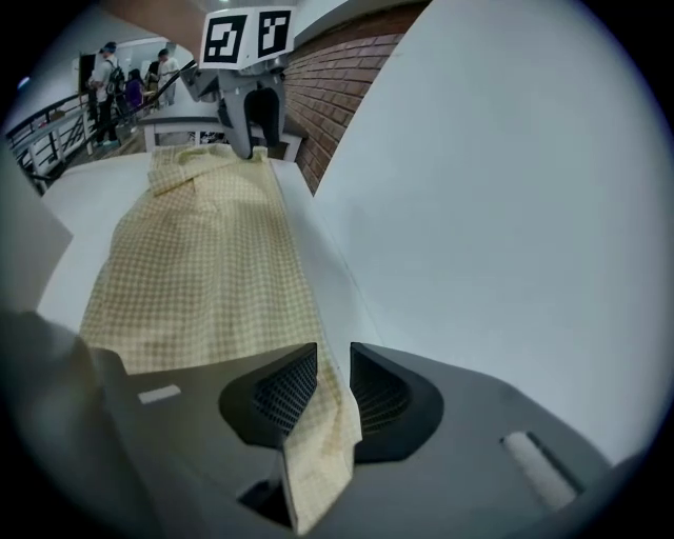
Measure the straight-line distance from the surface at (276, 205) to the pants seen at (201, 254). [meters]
0.135

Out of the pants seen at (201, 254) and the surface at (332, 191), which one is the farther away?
surface at (332, 191)

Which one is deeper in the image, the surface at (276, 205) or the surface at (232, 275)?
surface at (276, 205)

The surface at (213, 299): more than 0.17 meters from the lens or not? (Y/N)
N

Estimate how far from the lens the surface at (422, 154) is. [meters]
0.112

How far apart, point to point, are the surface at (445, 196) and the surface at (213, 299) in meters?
0.207

